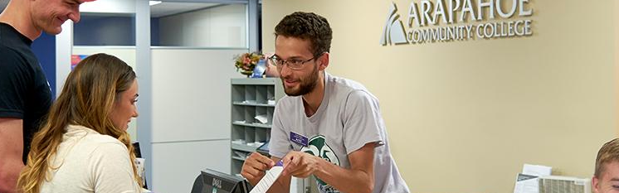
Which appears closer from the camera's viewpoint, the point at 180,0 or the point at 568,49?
the point at 568,49

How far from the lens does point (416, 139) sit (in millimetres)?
5920

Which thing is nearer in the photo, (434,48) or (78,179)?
(78,179)

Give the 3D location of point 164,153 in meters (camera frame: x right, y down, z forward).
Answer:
(-1.62, 0.64, 9.34)

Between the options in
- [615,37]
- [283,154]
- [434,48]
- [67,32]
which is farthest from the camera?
[67,32]

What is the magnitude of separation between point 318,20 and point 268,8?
5.39 meters

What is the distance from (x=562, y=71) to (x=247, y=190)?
2.45 m

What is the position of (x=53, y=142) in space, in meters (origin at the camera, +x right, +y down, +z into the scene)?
(-0.61, 0.11, 2.00)

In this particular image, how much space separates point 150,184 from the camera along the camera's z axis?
9242 mm

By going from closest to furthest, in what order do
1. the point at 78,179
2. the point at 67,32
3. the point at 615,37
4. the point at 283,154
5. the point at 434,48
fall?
the point at 78,179, the point at 283,154, the point at 615,37, the point at 434,48, the point at 67,32

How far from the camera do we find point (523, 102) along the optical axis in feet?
16.2

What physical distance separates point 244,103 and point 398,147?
4.62 feet

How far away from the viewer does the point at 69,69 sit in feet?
29.6

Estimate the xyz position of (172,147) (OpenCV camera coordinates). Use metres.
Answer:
(-1.54, 0.58, 9.38)

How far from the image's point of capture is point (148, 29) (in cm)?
926

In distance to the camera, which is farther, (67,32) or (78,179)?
(67,32)

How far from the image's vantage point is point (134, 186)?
2.02 metres

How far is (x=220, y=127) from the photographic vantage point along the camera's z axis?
9.69 m

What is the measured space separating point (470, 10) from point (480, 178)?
1075 millimetres

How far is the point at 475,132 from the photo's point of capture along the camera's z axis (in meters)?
5.32

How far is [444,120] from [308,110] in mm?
3041

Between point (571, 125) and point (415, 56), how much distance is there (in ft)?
4.92

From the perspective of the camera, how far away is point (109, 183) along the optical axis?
1944mm
